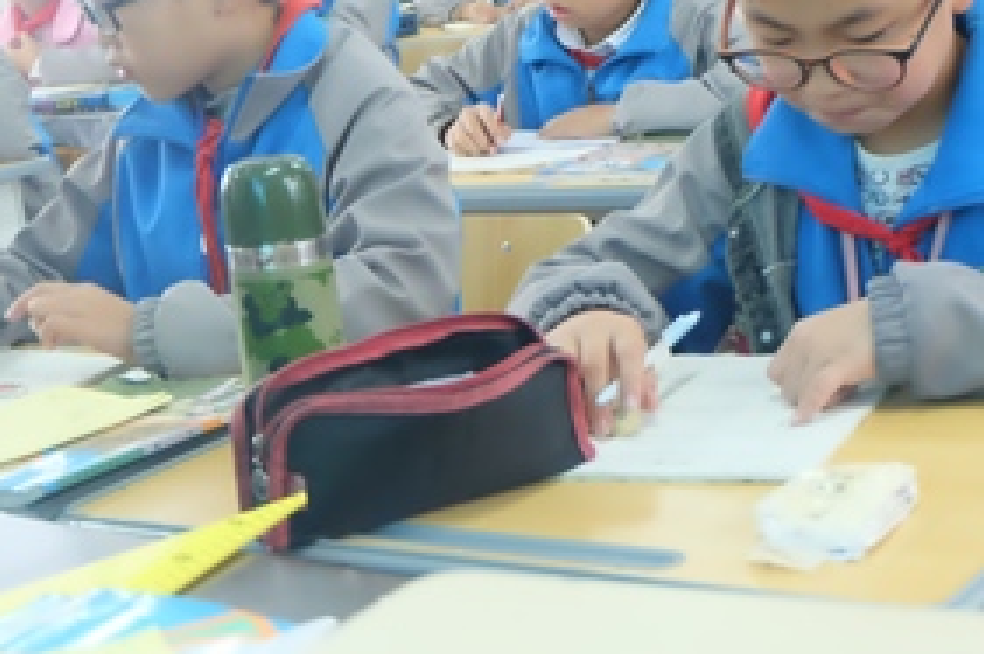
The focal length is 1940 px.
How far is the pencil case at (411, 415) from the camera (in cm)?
120.2
